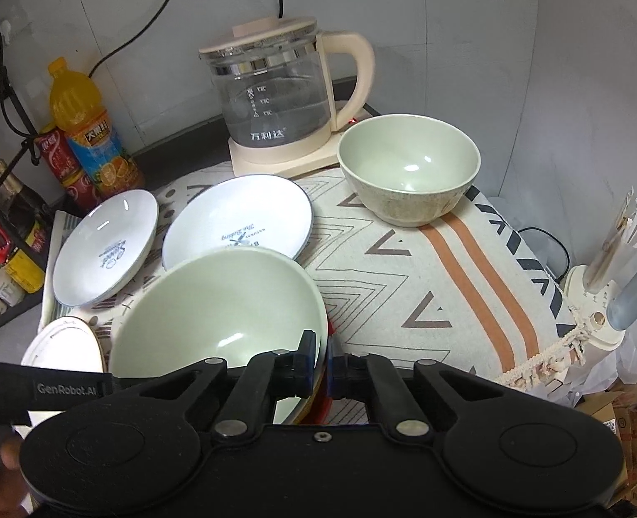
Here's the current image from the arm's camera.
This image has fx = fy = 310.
Do you think point (517, 345) or point (485, 137) is closer to the camera? Reply in plain English.
Answer:
Point (517, 345).
Do you think point (156, 41) or point (368, 331) is closer to the camera? Reply in plain English.
Answer:
Point (368, 331).
Do you think point (349, 67) or point (335, 36) is closer to the camera? Reply in plain English.
Answer:
Point (335, 36).
